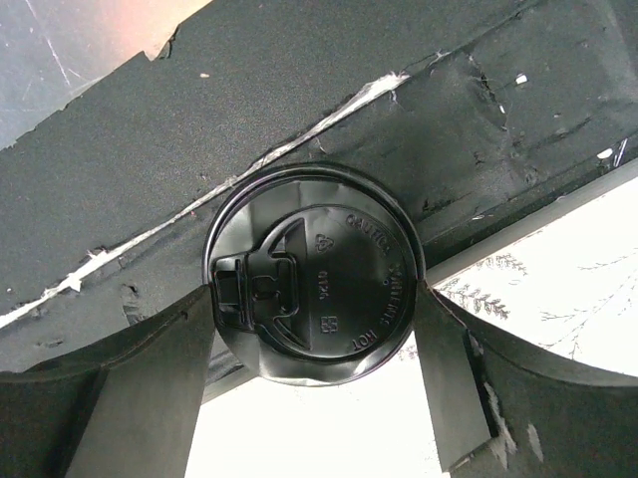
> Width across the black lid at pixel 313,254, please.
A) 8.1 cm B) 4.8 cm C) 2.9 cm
A) 8.1 cm
